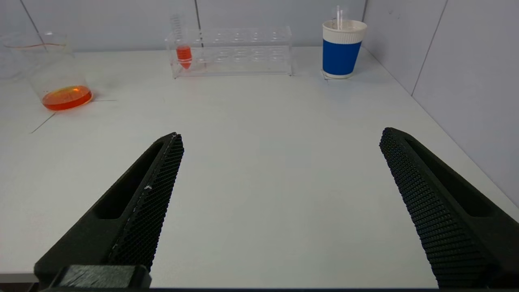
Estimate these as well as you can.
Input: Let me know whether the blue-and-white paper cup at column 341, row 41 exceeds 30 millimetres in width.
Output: Yes
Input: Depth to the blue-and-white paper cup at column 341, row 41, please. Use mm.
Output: Somewhere near 453 millimetres.
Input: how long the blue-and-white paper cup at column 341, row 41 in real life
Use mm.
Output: Best guess, 107 millimetres.
